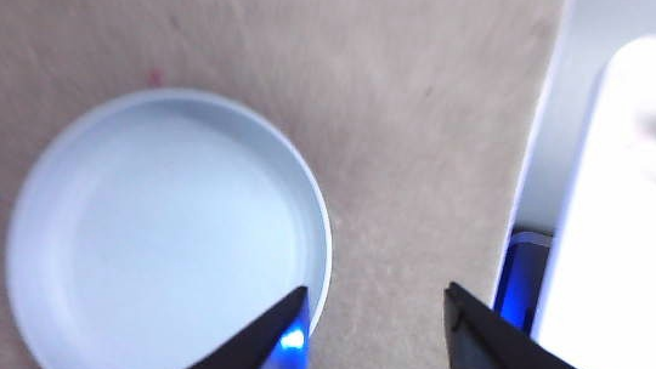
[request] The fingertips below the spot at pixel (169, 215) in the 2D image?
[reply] yep
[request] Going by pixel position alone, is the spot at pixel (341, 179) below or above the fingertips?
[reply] above
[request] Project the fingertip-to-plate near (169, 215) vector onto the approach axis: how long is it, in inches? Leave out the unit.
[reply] 8.6
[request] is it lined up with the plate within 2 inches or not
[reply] nope
